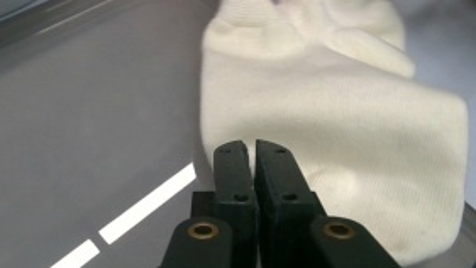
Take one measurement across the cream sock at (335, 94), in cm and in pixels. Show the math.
True span ~ 9.5 cm
Edges: (207, 26), (466, 164)
Span in pixels = sqrt((466 - 207)**2 + (164 - 26)**2) = 293 px
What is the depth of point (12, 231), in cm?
10.5
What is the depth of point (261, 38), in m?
0.13
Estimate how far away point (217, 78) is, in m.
0.12
